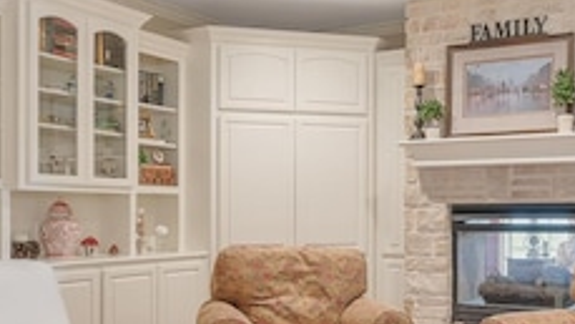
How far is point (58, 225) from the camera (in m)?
4.375
